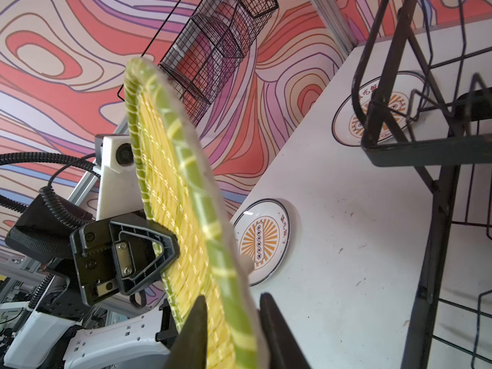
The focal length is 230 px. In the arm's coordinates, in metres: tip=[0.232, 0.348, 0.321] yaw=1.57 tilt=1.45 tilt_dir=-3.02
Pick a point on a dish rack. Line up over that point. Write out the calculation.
Dish rack: at (471, 147)
Going straight down, the gripper lands: below the picture
Error right in the picture ~ 0.114 m
Error up in the picture ~ 0.051 m
Picture right, in the arm's axes = (cos(yaw), sin(yaw)) = (cos(1.57), sin(1.57)) = (0.001, 1.000)
Picture up, in the arm's axes = (-sin(yaw), cos(yaw)) = (-1.000, 0.001)
Move = error right * picture right + error up * picture up = 0.114 * (0.001, 1.000) + 0.051 * (-1.000, 0.001) = (-0.051, 0.114) m
Goal = tip + move = (0.232, 0.348) + (-0.051, 0.114) = (0.181, 0.462) m
Distance to move = sqrt((-0.051)**2 + 0.114**2) = 0.125 m
Lined up to begin with (within 0.02 m)? 0.125 >= 0.02, so no
